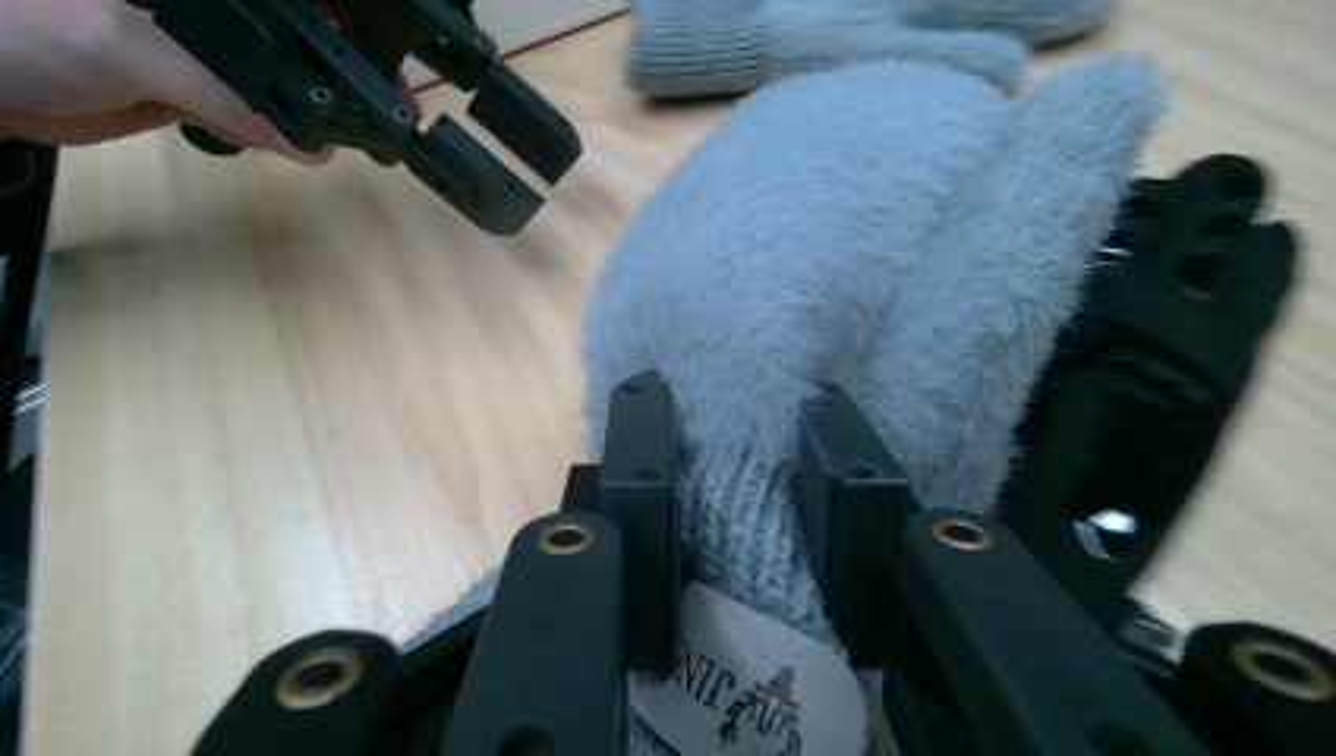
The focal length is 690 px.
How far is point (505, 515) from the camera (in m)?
0.20
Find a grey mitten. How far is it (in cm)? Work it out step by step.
Position in the image: (710, 45)
Opposite edges: (631, 48), (1025, 48)
Size in the image = 1025 - 631 = 394 px
Actual size ≈ 16.5 cm
Distance = focal length · actual size / size in the image = 690 · 16.5 / 394 = 28.9 cm
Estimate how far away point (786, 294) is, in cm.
9.5
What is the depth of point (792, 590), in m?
0.08
